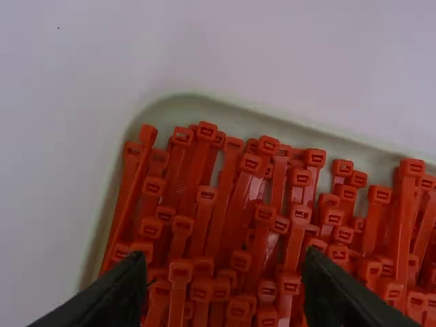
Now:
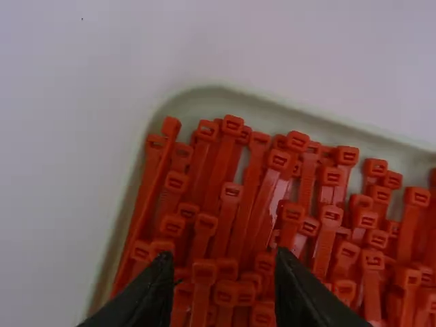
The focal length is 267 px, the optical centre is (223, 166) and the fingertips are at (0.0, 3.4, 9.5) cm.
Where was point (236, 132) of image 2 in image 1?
[210, 138]
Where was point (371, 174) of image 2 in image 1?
[338, 174]
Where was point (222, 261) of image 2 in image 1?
[199, 260]
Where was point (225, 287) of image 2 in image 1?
[201, 284]
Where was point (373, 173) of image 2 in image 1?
[340, 173]
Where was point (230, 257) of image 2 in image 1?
[207, 256]
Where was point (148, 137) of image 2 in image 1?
[126, 144]
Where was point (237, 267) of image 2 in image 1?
[213, 265]
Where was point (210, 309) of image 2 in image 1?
[187, 305]
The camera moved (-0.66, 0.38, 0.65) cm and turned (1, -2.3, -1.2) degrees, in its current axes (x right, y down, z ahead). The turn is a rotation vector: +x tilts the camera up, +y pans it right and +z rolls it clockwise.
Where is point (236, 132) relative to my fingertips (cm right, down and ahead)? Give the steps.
Same point in image 1: (210, 138)
Lens distortion: small
Without the rotation = (210, 138) rotated by (-1, 2.3, 1.2) degrees = (221, 143)
Shift in x = 221 - 236 = -15 px
Pixels from centre = 221 - 223 = -2 px
Depth = (focal length * move right - pixels from centre * move ahead) / shift = (267 * (-0.66) - (-2) * 0.65) / (-15) = (-176.22 - (-1.3)) / (-15) = -174.92 / (-15) = 11.7 cm
Right of the camera = (x - centre x) * depth / focal length = (236 - 223) * 11.7 / 267 = 0.6 cm
Down from the camera = (y - centre y) * depth / focal length = (132 - 166) * 11.7 / 267 = -1.5 cm
From the fingertips = (right, down, depth) - fingertips = (0.6, -1.5, 11.7) - (0.0, 3.4, 9.5) = (0.6, -4.9, 2.2) cm
Between the fingers? no
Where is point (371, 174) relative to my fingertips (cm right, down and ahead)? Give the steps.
Same point in image 1: (338, 174)
Lens distortion: small
Without the rotation = (338, 174) rotated by (-1, 2.3, 1.2) degrees = (351, 181)
Shift in x = 351 - 371 = -20 px
Pixels from centre = 351 - 223 = 128 px
Depth = (focal length * move right - pixels from centre * move ahead) / shift = (267 * (-0.66) - 128 * 0.65) / (-20) = (-176.22 - 83.2) / (-20) = -259.42 / (-20) = 13.0 cm
Right of the camera = (x - centre x) * depth / focal length = (371 - 223) * 13.0 / 267 = 7.2 cm
Down from the camera = (y - centre y) * depth / focal length = (174 - 166) * 13.0 / 267 = 0.4 cm
From the fingertips = (right, down, depth) - fingertips = (7.2, 0.4, 13.0) - (0.0, 3.4, 9.5) = (7.2, -3.0, 3.5) cm
Between the fingers? no
